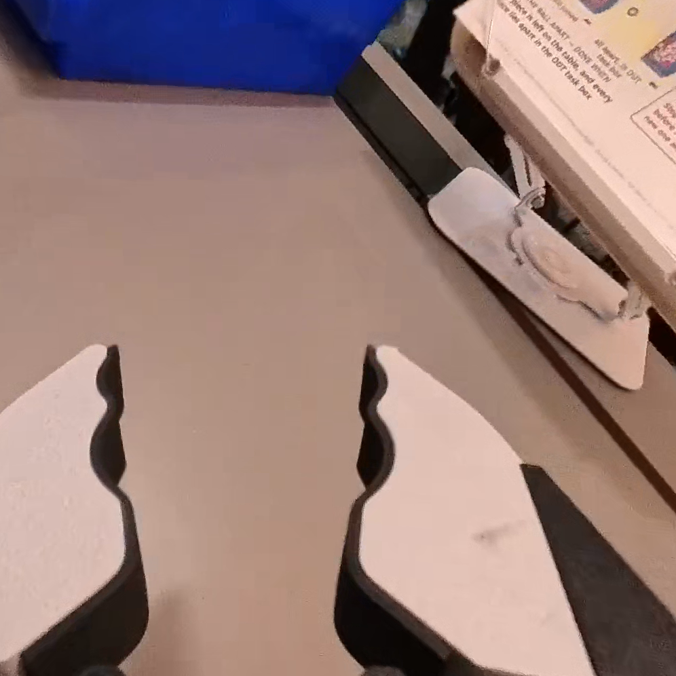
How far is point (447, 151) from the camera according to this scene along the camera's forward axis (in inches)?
23.47

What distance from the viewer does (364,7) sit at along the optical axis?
1.466 ft

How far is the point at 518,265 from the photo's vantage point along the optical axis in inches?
19.84

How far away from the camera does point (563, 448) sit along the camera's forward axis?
15.00 inches

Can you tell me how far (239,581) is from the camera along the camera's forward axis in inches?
7.90

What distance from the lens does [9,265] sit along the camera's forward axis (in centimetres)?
22.7

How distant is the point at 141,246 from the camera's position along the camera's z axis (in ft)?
0.917

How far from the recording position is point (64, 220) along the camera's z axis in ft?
0.854

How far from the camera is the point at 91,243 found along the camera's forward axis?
0.857 ft
